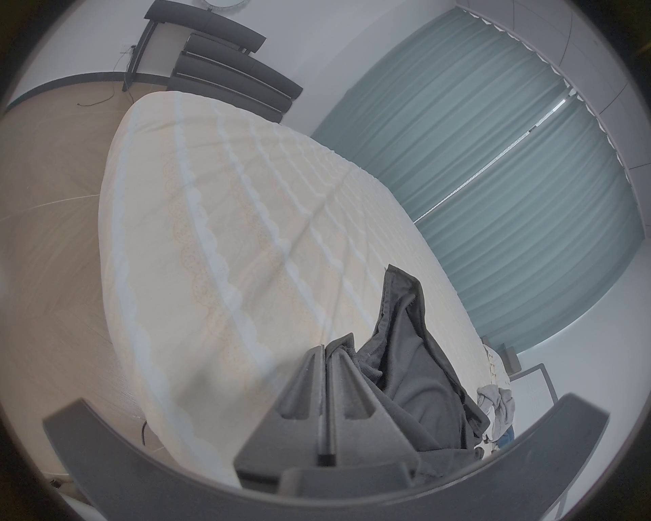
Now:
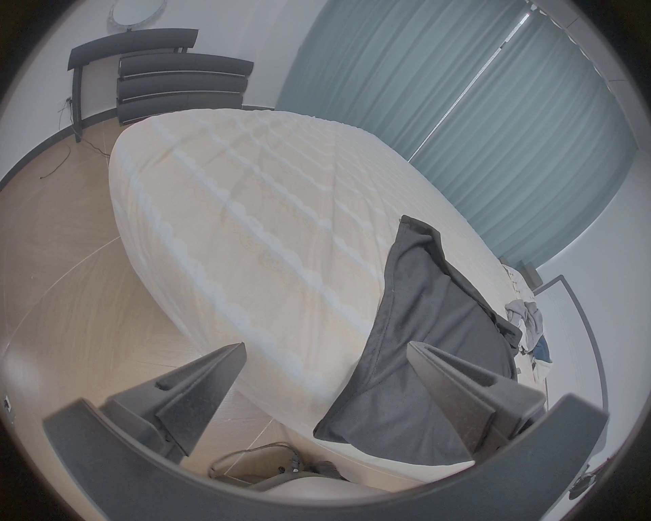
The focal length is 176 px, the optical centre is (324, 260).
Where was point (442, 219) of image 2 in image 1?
[431, 284]
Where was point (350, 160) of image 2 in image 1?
[350, 198]
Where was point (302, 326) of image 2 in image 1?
[189, 347]
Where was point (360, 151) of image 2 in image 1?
[366, 195]
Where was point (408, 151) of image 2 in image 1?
[416, 213]
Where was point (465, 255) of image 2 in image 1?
[446, 327]
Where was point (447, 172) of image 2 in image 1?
[449, 242]
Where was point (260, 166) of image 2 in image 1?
[246, 167]
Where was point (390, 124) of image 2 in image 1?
[406, 182]
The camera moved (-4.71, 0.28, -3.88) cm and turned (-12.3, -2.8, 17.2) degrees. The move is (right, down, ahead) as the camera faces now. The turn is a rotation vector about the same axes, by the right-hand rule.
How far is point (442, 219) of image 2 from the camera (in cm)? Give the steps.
Same point in image 1: (431, 284)
Lens distortion: too large to triangulate
Estimated depth ≈ 59.2 cm
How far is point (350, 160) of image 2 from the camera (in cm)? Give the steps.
Same point in image 1: (350, 198)
Lens distortion: too large to triangulate
Estimated depth ≈ 43.6 cm
